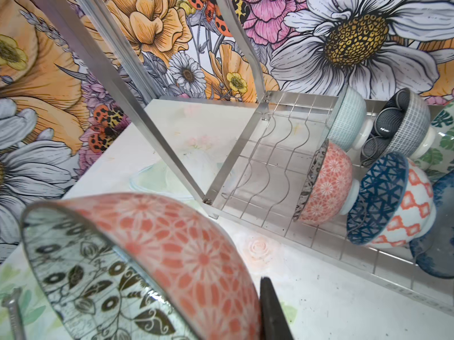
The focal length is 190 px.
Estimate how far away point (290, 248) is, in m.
0.309
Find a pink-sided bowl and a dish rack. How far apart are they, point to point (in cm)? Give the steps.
Pink-sided bowl: at (329, 181), depth ≈ 21.2 cm
Dish rack: at (268, 159), depth ≈ 41.0 cm
Offset in the image plane ≈ 6.4 cm
Depth offset = 41.0 - 21.2 = 19.8 cm
Straight-line distance = sqrt(offset in the image plane^2 + depth offset^2) = sqrt(6.4^2 + 19.8^2) = 20.8 cm
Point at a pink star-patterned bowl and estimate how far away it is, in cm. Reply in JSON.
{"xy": [132, 240], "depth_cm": 5.6}
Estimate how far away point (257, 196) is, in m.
0.371
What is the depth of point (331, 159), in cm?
21.7
